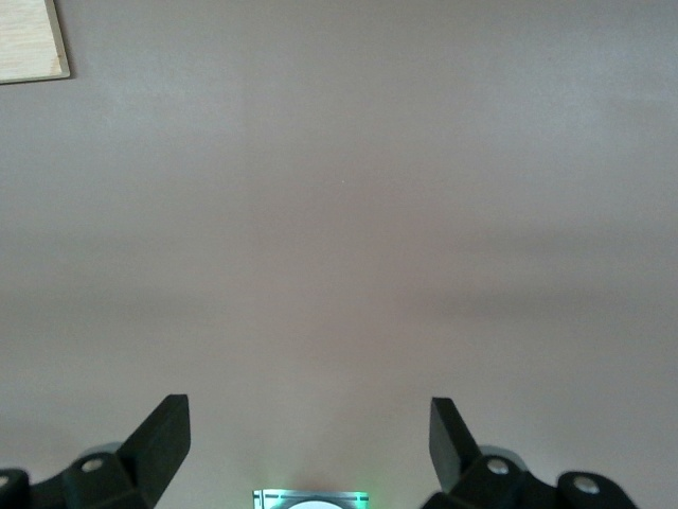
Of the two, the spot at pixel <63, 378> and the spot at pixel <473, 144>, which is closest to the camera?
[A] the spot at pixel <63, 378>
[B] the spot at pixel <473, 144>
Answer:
B
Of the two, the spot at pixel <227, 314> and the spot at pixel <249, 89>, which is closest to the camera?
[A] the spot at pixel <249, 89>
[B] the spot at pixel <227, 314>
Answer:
A
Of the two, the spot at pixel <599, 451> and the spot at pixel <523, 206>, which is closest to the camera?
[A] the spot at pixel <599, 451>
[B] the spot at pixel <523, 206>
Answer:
B
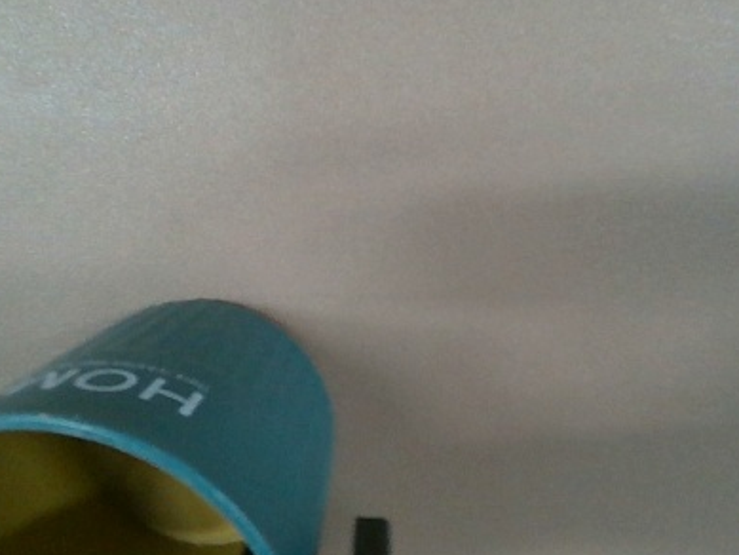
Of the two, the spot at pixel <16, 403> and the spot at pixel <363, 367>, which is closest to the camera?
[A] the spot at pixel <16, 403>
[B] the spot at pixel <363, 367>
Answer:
A
